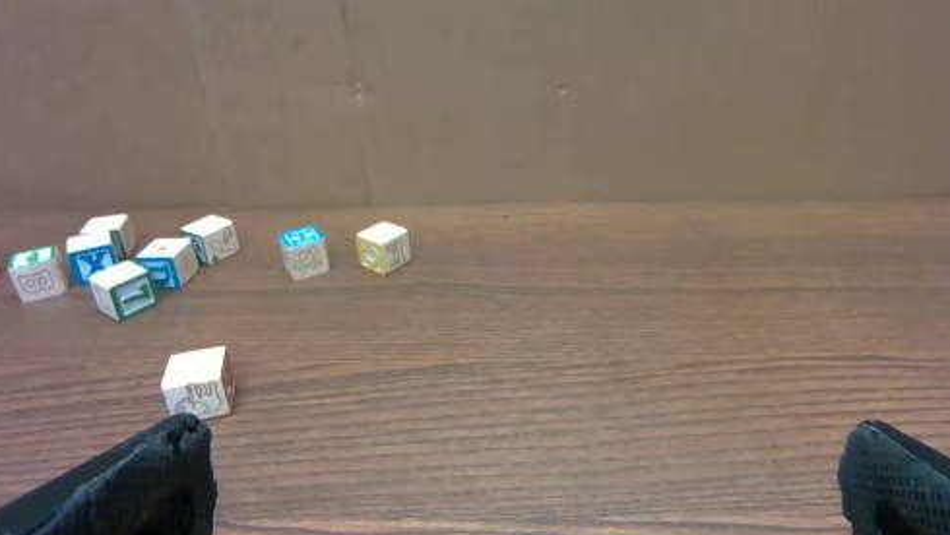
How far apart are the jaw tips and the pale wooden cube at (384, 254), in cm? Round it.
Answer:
43 centimetres
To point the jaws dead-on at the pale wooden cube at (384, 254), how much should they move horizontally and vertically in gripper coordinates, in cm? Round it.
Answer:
13 centimetres left / 16 centimetres down
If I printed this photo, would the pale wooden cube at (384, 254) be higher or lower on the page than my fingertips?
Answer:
higher
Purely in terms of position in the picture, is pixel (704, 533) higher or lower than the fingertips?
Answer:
lower
